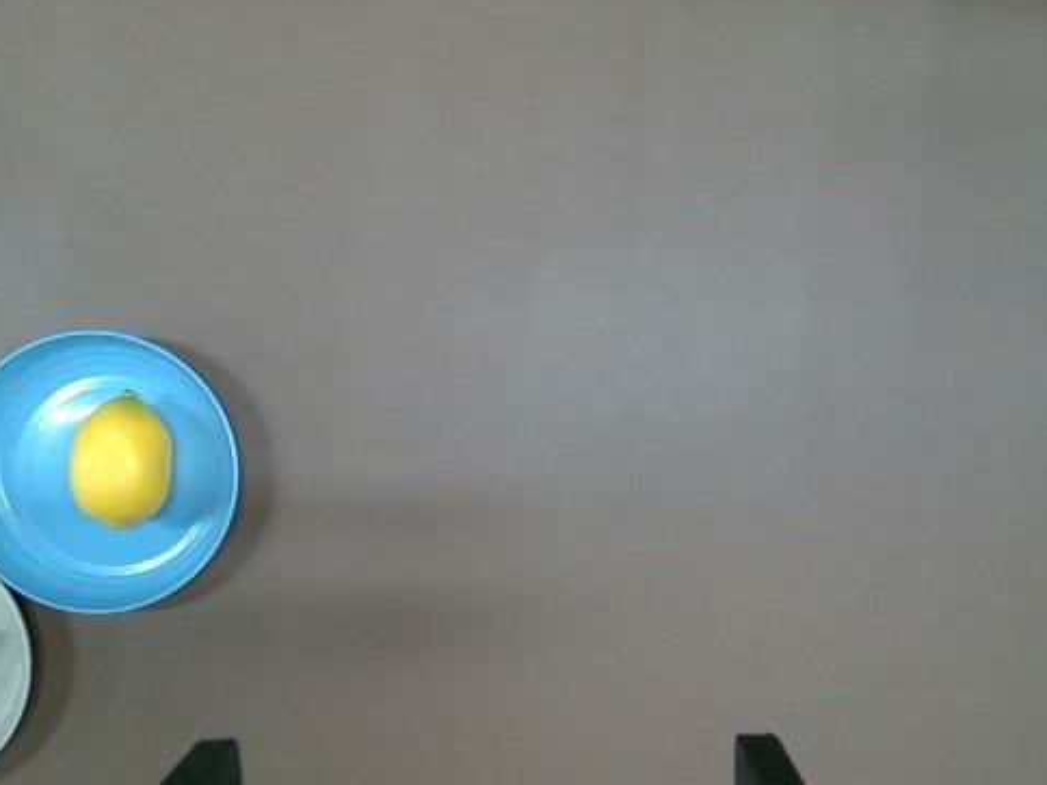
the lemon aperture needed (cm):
7.4
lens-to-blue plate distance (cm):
59.7
